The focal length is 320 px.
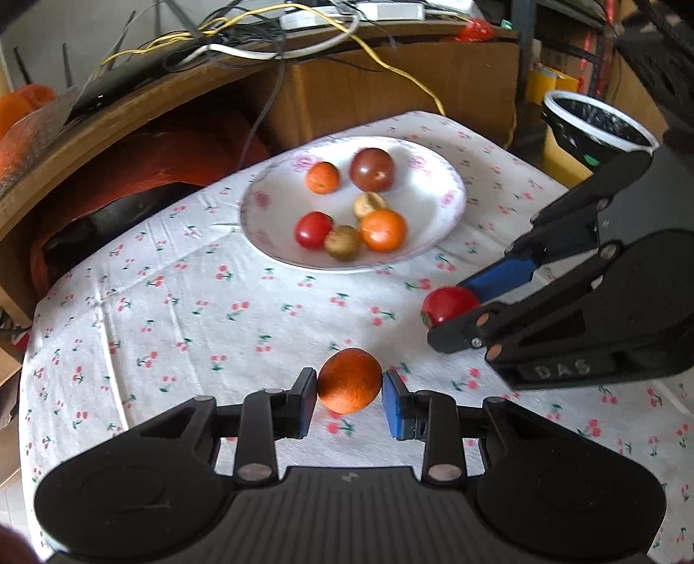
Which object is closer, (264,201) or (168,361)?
(168,361)

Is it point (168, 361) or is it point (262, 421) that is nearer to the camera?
point (262, 421)

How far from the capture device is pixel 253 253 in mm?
254

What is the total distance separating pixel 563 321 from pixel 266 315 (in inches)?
7.11

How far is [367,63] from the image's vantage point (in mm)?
302

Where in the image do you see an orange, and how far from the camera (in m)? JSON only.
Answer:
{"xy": [350, 381], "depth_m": 0.144}

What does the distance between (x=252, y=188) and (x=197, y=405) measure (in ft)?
0.718

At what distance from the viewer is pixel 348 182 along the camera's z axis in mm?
289

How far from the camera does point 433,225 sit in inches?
9.12

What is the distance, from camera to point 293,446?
16.1 cm

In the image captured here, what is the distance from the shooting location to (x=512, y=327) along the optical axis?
11.4 cm

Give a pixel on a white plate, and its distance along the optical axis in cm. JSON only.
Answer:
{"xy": [438, 216], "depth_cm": 23.6}

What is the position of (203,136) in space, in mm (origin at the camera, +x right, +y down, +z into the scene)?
(-193, -218, 358)

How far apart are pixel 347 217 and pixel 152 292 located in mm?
177

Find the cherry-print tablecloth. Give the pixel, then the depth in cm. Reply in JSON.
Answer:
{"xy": [172, 312], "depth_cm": 22.4}

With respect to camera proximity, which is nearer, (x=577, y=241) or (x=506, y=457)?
(x=506, y=457)

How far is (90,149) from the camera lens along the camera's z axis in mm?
185

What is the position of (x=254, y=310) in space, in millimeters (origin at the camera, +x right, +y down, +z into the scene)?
(-66, 7, 220)

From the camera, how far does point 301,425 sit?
0.103m

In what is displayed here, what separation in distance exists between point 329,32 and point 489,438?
1.240ft

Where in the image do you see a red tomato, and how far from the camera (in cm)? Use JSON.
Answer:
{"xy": [446, 304], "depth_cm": 17.0}
